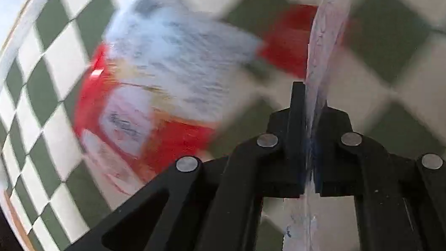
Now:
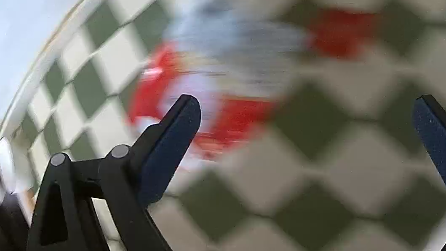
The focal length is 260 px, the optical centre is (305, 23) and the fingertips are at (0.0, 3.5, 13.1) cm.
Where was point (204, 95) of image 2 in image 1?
[138, 113]
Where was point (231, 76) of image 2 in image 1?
[168, 92]
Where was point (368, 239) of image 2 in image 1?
out of view
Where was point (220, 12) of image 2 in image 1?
[152, 10]
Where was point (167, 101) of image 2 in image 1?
[106, 116]
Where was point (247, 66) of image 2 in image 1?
[185, 80]
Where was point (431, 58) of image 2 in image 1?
[420, 74]
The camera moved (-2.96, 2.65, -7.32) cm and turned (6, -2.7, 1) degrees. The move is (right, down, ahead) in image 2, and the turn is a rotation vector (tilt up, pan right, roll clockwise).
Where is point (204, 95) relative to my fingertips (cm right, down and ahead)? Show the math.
Match in image 1: (138, 113)
Lens distortion: too large to triangulate
Depth by eye ≈ 28.1 cm
Right of the camera ≈ -11.8 cm
Down from the camera ≈ 8.5 cm
From the fingertips = (right, down, depth) - fingertips = (-11.8, 8.5, 28.1) - (0.0, 3.5, 13.1) = (-11.8, 5.0, 15.0) cm
If I closed now, would that point be between the fingertips? no
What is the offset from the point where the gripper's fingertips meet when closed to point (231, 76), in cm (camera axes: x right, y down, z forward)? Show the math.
Match in image 1: (168, 92)
Lens distortion: too large to triangulate
Depth by eye ≈ 29.2 cm
Right of the camera ≈ -8.6 cm
Down from the camera ≈ 6.2 cm
From the fingertips = (right, down, depth) - fingertips = (-8.6, 6.2, 29.2) - (0.0, 3.5, 13.1) = (-8.6, 2.7, 16.1) cm
If I closed now, would that point be between the fingertips? no
